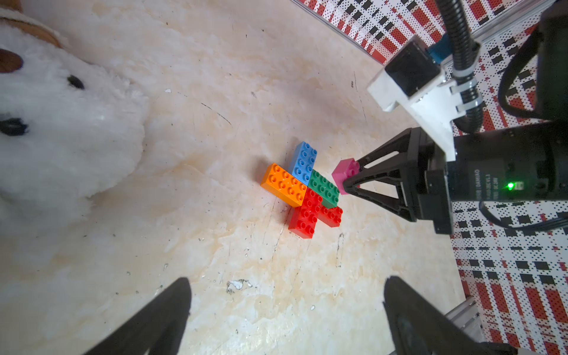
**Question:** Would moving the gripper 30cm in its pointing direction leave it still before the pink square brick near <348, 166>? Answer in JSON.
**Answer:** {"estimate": false}

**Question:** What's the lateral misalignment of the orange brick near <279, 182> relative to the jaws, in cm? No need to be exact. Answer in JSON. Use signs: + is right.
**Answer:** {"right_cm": -1}

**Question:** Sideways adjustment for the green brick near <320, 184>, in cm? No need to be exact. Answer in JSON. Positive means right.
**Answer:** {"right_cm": 5}

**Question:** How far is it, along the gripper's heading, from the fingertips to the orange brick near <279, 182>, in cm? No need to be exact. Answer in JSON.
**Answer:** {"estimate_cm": 18}

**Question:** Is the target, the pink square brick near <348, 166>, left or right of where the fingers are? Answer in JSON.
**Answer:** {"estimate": "right"}

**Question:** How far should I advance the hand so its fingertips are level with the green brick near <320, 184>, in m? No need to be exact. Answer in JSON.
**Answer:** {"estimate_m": 0.22}

